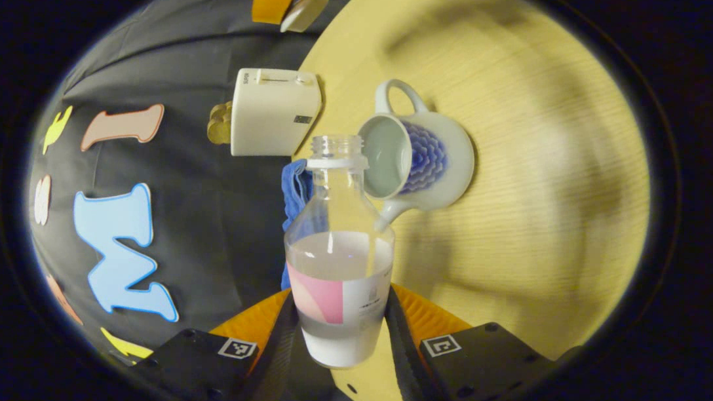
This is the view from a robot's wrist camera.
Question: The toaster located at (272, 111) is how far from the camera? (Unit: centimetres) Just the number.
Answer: 28.8

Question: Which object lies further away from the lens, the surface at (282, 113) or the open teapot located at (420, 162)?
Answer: surface at (282, 113)

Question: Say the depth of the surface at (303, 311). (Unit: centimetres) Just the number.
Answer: 10.2

